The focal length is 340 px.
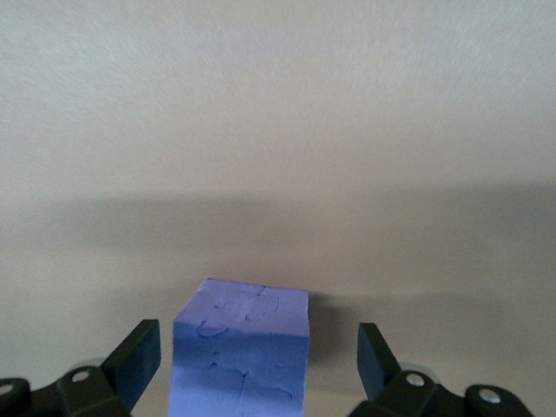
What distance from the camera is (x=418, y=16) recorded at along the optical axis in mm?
158

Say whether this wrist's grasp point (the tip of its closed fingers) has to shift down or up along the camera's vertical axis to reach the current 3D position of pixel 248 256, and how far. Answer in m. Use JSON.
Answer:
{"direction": "up", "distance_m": 0.037}

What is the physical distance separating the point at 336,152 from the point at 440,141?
53mm

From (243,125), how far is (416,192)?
98 millimetres

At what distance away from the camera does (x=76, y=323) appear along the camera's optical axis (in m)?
0.214

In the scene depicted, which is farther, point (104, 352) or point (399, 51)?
point (104, 352)

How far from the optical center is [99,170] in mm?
188

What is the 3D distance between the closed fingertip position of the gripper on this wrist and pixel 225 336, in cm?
2.9

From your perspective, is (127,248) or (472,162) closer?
(472,162)

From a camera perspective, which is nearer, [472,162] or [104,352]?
[472,162]

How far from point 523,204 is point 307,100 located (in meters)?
0.126

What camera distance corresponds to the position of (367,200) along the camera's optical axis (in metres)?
0.181

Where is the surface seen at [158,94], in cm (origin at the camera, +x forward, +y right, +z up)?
(17.5, -6.4, 6.2)

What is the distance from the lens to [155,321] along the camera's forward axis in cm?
14.6

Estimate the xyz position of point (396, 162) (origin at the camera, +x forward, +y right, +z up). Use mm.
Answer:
(175, 60, 26)

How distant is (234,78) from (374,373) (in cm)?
14.7

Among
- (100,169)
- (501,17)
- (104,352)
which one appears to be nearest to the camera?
(501,17)

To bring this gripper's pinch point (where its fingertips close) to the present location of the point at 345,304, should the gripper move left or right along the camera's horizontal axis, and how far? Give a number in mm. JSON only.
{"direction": "right", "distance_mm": 48}

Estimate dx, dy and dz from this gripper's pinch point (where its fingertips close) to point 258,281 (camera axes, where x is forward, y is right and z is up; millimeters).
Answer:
(33, -3, 22)

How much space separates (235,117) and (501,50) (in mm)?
132

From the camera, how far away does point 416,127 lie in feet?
0.558

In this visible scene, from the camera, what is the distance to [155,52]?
0.170m

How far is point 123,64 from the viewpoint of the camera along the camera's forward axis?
17.3 centimetres

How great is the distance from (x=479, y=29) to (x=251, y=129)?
0.118 m

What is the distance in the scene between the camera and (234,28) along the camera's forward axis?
0.165 m

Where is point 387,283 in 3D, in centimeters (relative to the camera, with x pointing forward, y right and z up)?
(19.1, 6.1, -4.1)

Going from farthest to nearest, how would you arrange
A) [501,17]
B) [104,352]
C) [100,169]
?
[104,352] > [100,169] > [501,17]
